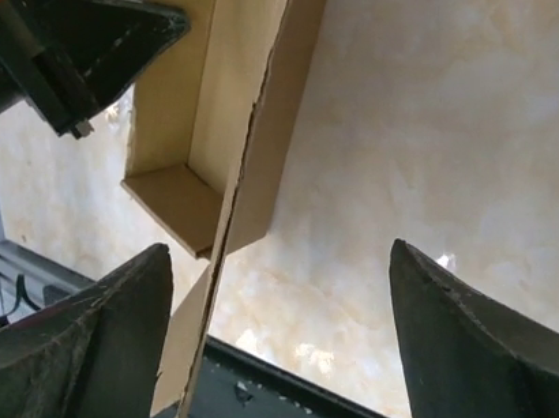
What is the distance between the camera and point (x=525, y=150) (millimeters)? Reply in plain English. It's roughly 211 millimeters from the lens.
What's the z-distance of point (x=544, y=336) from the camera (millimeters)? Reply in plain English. 84 millimeters from the camera.
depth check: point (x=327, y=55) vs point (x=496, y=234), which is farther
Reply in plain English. I think point (x=327, y=55).
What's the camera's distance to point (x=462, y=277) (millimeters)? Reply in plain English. Somewhere near 245 millimeters.
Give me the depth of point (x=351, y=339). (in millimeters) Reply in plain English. About 306 millimeters from the camera.
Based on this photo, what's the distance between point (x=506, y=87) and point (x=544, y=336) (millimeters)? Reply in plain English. That's roughly 153 millimeters.
